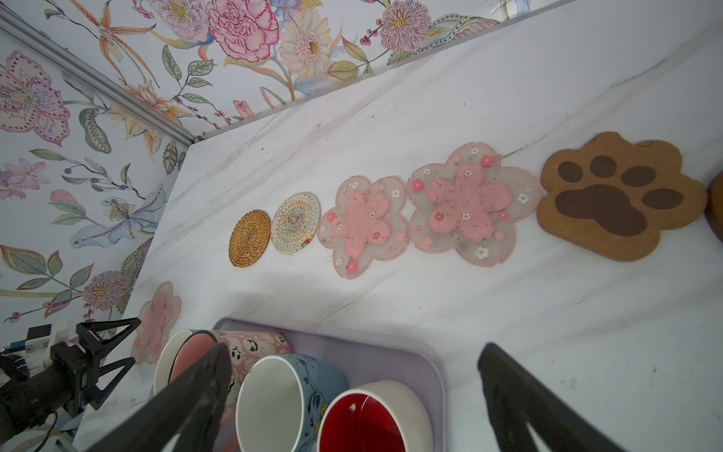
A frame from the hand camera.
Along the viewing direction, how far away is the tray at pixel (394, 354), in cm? 28.6
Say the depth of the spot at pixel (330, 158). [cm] 46.3
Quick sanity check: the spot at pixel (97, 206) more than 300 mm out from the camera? yes
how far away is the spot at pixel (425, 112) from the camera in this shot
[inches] 15.7
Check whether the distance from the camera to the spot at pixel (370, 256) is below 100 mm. no
